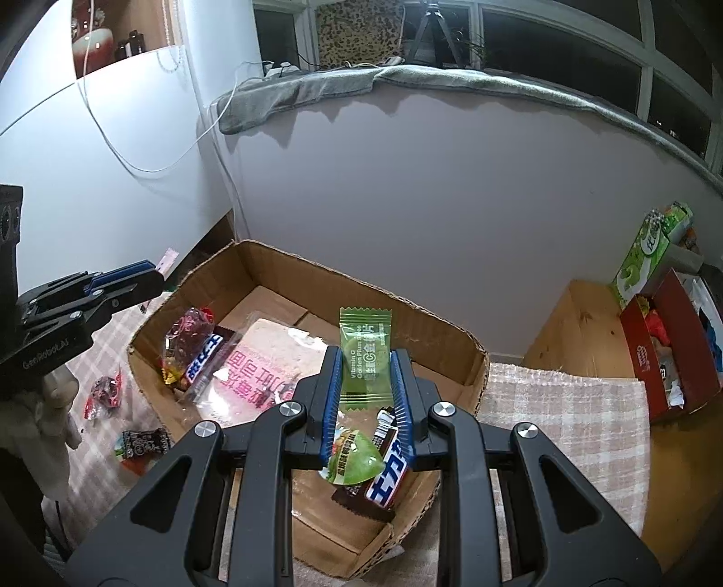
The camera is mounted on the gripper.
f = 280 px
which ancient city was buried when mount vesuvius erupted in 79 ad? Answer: pompeii was buried by the eruption, along with nearby herculaneum.
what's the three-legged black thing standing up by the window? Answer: a tripod
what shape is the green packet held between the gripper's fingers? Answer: it's a flat rectangle with zigzag ends.
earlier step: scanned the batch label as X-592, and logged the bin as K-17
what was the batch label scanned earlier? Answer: X-592
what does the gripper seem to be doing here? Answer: moving wrapped sweets into or out of a box
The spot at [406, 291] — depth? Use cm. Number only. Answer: 77.8
